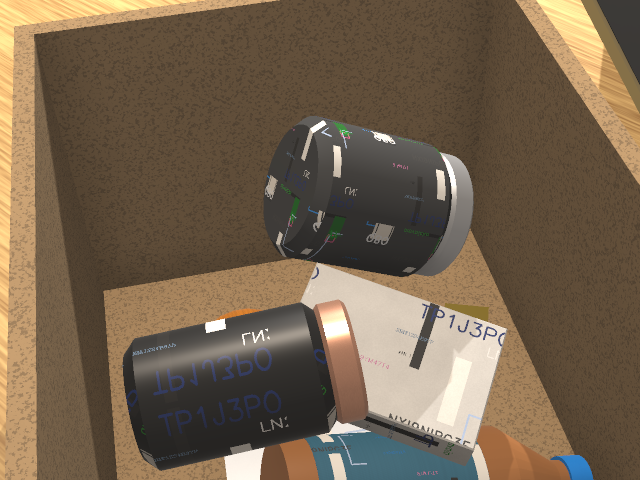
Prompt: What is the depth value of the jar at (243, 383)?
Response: The jar at (243, 383) sits about 44.9 cm away.

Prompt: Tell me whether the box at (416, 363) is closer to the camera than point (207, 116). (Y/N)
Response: Y

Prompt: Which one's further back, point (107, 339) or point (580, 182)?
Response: I think point (107, 339).

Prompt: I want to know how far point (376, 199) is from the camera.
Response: The camera is 52.4 cm from point (376, 199).

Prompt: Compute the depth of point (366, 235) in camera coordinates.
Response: Approximately 52.9 cm.

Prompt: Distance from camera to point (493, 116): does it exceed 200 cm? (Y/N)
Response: N

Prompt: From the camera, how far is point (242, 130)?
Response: Point (242, 130) sits about 65.3 cm away.

